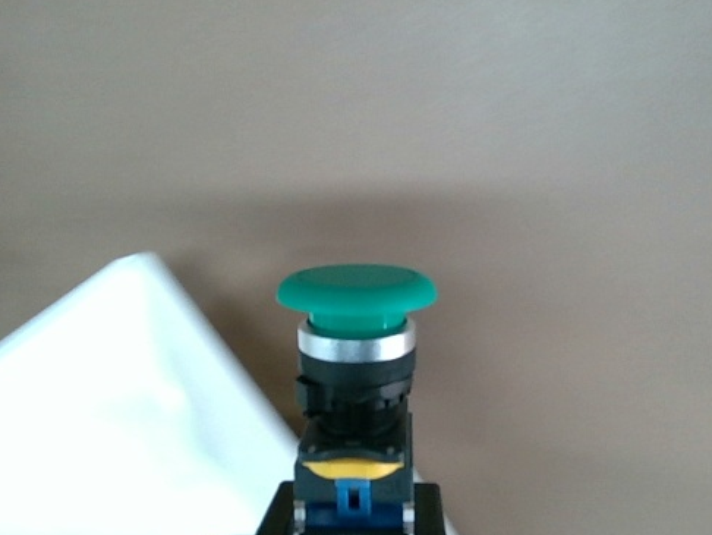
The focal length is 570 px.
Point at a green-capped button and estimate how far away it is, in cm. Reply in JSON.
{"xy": [355, 289], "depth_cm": 13.2}
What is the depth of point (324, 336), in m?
0.13
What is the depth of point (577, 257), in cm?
32.8
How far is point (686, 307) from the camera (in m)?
0.33
